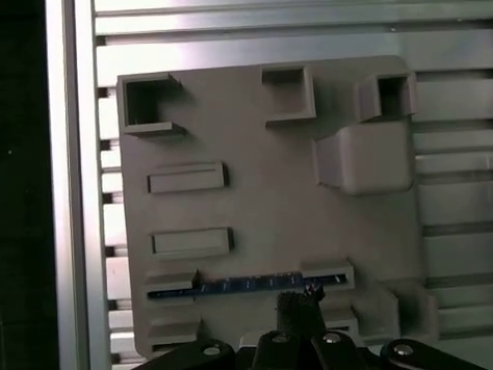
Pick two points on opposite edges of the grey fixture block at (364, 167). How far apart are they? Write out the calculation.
True size ≈ 2.8 cm
Opposite edges: (361, 125), (366, 193)
Size in the image = √((366 - 361)² + (193 - 125)²) = 68 px
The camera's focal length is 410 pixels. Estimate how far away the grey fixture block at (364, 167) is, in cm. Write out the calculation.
Distance = focal length · true size / size in the image = 410 · 2.8 / 68 = 16.9 cm
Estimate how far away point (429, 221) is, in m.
0.314
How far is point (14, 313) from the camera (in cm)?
108.3
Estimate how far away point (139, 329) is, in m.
0.298
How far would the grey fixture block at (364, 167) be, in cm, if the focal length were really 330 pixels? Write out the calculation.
Distance = focal length · true size / size in the image = 330 · 2.8 / 68 = 13.6 cm
